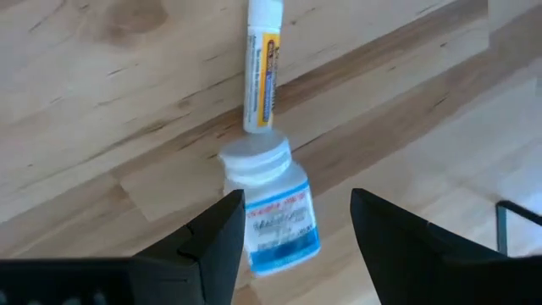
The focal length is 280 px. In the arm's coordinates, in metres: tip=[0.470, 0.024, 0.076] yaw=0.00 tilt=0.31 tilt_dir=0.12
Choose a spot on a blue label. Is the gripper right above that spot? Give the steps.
Blue label: at (270, 211)
Spot straight below the gripper: (271, 161)
Gap right in the image ~ -0.003 m
Gap up in the image ~ -0.025 m
Image right, in the arm's axes = (cos(yaw), sin(yaw)) = (cos(0.00), sin(0.00)) = (1.000, 0.000)
Image up, in the arm's axes = (-sin(yaw), cos(yaw)) = (0.000, 1.000)
Move = gap right * image right + gap up * image up = -0.003 * (1.000, 0.000) + (-0.025) * (0.000, 1.000) = (-0.003, -0.025) m
Target = tip + move = (0.470, 0.024) + (-0.003, -0.025) = (0.467, -0.001) m
Length of the move = sqrt((-0.003)**2 + (-0.025)**2) = 0.025 m
Lined up (within 0.02 m)? 0.025 >= 0.02, so no
